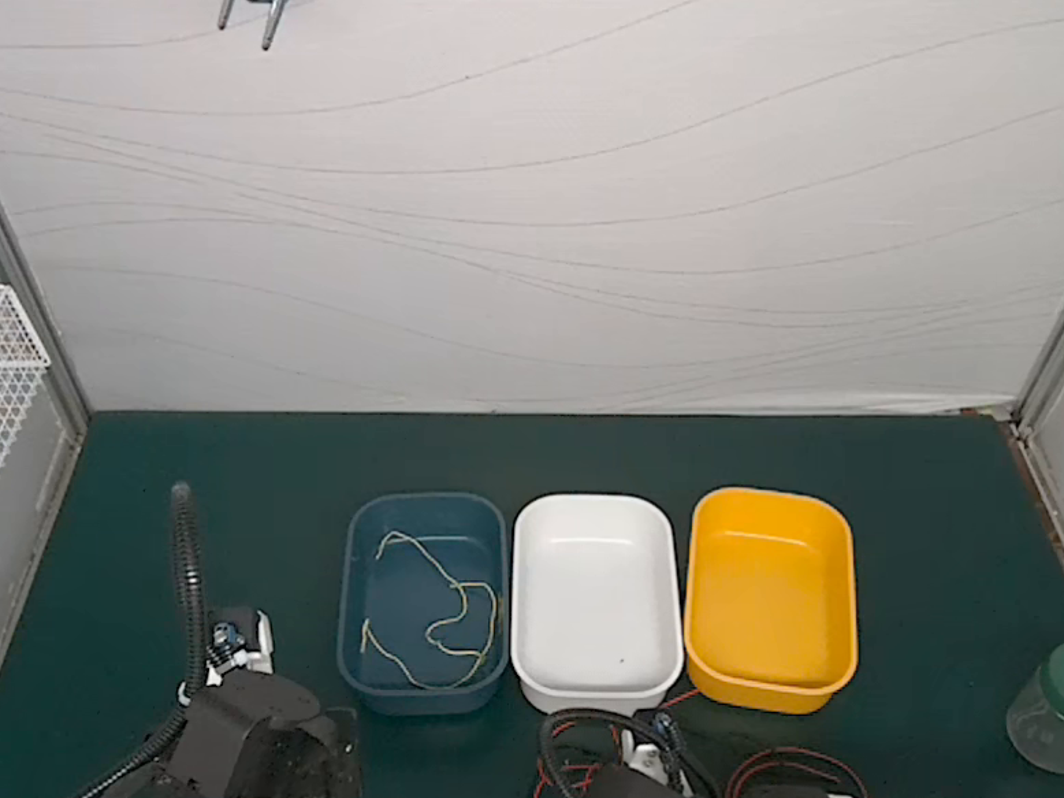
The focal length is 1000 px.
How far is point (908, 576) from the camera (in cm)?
99.7
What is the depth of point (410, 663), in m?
0.996
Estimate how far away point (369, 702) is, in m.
0.983
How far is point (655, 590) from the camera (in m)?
1.067
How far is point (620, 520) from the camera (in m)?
1.055
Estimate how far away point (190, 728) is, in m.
0.533
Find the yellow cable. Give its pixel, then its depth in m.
(460, 586), 1.067 m
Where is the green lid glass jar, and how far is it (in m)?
(1059, 720), 0.881 m
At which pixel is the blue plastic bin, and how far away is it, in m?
(421, 594), 1.066 m
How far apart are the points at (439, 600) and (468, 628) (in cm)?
5.1
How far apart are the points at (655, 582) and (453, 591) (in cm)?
21.7
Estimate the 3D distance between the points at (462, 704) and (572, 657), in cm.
12.2
